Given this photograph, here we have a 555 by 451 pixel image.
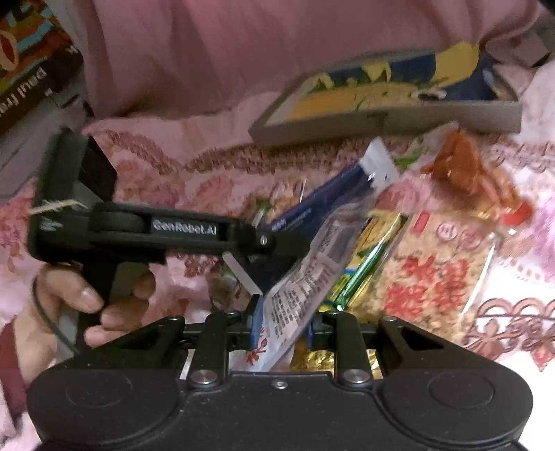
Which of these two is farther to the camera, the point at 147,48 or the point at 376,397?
the point at 147,48

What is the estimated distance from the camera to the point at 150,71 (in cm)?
66.6

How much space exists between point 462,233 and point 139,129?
69.0cm

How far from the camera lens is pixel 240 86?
2.118 feet

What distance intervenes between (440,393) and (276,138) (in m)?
0.345

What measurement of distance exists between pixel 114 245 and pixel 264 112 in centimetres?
33.6

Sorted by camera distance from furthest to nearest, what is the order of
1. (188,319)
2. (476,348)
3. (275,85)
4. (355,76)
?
(275,85)
(355,76)
(188,319)
(476,348)

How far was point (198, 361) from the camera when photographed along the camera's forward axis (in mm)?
62

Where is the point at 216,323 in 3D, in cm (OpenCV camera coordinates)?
(-2.2, 2.9, 8.5)

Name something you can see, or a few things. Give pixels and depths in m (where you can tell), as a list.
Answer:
- red-printed bag (427,274): 0.146 m
- barcode (328,236)

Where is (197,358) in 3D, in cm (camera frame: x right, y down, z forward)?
(-2.3, 3.3, 6.4)

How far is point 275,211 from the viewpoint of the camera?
24.1 cm

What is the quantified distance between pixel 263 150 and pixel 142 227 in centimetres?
30.4

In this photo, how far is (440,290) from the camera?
13.5 cm

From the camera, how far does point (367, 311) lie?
155 millimetres

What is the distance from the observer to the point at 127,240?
113 millimetres

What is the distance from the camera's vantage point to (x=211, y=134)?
54.2 centimetres

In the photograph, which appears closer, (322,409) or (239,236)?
(322,409)
